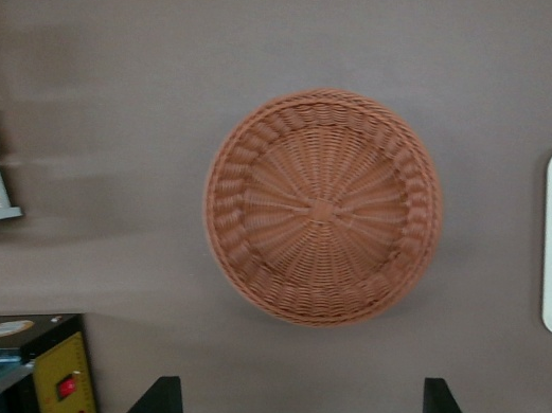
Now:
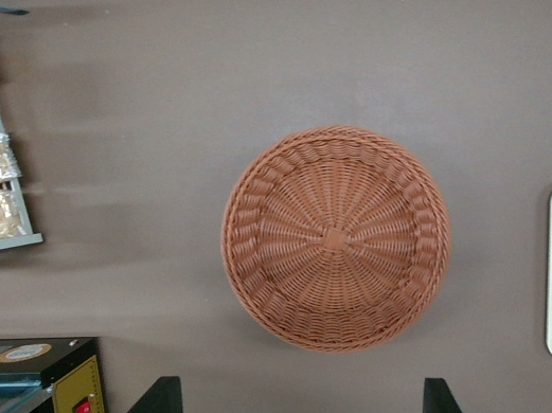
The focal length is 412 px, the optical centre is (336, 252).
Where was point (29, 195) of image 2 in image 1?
[5, 167]
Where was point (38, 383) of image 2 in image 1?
[18, 359]
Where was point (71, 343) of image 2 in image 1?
[53, 320]
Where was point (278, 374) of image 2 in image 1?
[266, 350]
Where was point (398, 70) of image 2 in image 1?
[387, 30]
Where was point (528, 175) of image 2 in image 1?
[524, 141]
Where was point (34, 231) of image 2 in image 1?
[12, 204]
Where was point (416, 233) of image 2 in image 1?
[407, 203]
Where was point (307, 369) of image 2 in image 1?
[297, 345]
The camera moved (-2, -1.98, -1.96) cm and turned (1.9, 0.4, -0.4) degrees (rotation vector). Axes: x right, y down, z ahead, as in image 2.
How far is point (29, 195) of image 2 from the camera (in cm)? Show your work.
Same point in image 1: (5, 167)
Lens distortion: small
With the camera's turn undone = (5, 167) rotated by (-1.9, -0.4, 0.4) degrees = (3, 178)
Parallax in x = 3 - 29 = -26 px
Pixels from centre = 3 - 336 = -333 px
Depth = (focal length × move right - pixels from centre × move ahead) / parallax = (412 × (-2) - (-333) × (-1.96)) / (-26) = (-824 - 652.68) / (-26) = -1476.68 / (-26) = 56.8 cm
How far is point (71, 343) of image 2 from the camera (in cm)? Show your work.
Same point in image 1: (53, 320)
Lens distortion: small
With the camera's turn undone = (53, 320) rotated by (-1.9, -0.4, 0.4) degrees = (47, 332)
Parallax in x = 47 - 71 = -24 px
Pixels from centre = 47 - 336 = -289 px
Depth = (focal length × move right - pixels from centre × move ahead) / parallax = (412 × (-2) - (-289) × (-1.96)) / (-24) = (-824 - 566.44) / (-24) = -1390.44 / (-24) = 57.9 cm
